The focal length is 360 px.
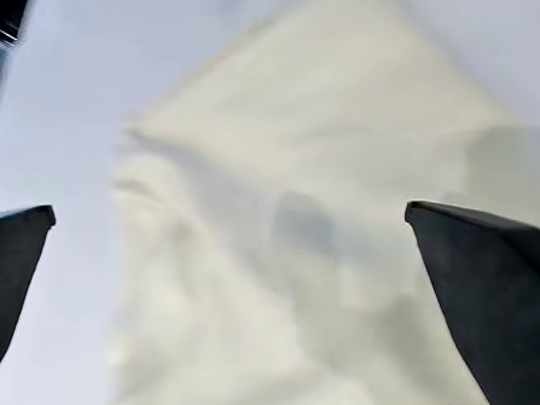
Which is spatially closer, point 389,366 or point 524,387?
point 524,387

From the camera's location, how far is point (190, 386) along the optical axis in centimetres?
20.3

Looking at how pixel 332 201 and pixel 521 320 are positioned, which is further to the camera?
pixel 332 201

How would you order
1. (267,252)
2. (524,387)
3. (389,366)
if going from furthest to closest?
(267,252), (389,366), (524,387)

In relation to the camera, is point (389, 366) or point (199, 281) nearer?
point (389, 366)

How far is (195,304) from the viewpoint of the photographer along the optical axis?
22.6cm

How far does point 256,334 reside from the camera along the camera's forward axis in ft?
0.625

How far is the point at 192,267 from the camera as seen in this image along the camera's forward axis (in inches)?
9.50

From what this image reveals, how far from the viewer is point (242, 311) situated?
20.2 centimetres

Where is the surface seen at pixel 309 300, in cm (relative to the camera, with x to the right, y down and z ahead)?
(1.9, 4.8, 18.1)

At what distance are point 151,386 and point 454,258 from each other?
20.5cm

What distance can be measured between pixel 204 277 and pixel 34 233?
0.149 metres

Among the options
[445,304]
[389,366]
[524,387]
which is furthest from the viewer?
[389,366]

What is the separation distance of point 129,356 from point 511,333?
9.41 inches

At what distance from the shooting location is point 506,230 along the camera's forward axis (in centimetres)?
6.6

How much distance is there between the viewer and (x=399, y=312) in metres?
0.156

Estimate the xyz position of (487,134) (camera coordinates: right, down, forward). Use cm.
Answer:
(9.5, -2.9, 16.4)

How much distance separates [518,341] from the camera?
62mm

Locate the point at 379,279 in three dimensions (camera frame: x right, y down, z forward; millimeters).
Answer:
(49, 35, 166)

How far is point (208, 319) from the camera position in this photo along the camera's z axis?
0.215 metres

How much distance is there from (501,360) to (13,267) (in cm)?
9.9

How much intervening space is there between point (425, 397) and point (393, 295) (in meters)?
0.039

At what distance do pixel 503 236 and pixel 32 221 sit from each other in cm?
10.0
